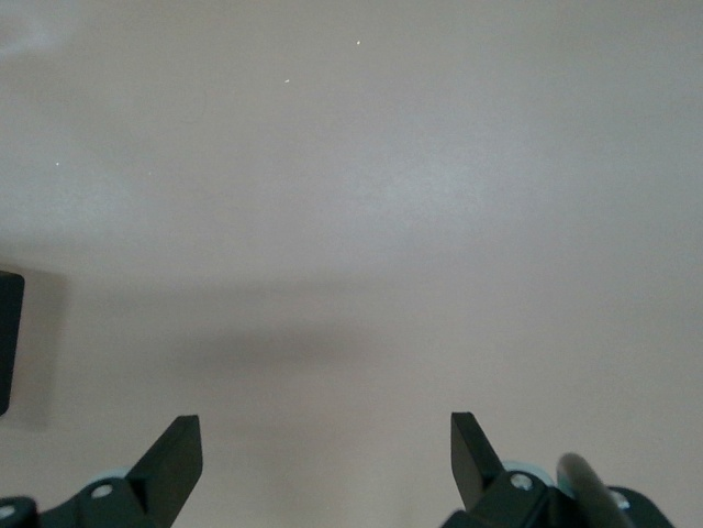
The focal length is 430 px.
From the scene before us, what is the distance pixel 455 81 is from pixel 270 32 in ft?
0.884

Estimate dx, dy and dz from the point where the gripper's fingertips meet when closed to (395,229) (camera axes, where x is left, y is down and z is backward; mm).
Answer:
(-71, -113, -455)

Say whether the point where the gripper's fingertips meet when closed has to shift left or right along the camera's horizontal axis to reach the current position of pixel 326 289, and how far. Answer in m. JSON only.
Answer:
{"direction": "left", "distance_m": 0.030}

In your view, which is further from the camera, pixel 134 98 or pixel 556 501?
pixel 134 98

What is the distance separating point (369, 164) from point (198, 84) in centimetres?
27.2

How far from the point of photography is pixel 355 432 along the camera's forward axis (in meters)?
0.652

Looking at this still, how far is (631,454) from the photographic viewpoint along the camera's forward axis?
2.107 feet

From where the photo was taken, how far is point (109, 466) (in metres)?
0.671

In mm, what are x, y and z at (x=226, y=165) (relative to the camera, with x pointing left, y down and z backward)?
(186, -146, -618)

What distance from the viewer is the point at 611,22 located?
58.1cm

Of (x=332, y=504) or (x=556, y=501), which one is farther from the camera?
(x=332, y=504)

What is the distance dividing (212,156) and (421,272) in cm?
34.8

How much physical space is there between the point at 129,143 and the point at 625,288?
2.486 feet

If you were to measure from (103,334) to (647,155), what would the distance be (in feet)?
2.773

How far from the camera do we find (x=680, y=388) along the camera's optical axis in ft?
2.065

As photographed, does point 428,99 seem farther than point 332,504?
No

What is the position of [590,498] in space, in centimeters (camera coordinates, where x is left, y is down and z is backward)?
(-5.5, 5.4, -9.7)

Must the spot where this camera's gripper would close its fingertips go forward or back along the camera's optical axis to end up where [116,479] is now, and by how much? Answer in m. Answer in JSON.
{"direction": "back", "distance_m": 0.055}

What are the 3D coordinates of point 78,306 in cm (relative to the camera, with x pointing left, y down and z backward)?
(42.3, 6.2, -64.6)

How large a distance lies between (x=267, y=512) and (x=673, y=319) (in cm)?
68.5

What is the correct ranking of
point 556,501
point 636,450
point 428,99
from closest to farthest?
point 556,501 → point 428,99 → point 636,450

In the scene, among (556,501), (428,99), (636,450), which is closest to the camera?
(556,501)

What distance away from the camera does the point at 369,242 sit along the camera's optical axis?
2.042ft

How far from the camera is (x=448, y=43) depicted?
590 mm

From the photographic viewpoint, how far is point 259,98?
0.606 meters

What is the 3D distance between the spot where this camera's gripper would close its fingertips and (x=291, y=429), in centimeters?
53.5

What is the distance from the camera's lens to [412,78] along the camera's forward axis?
23.50 inches
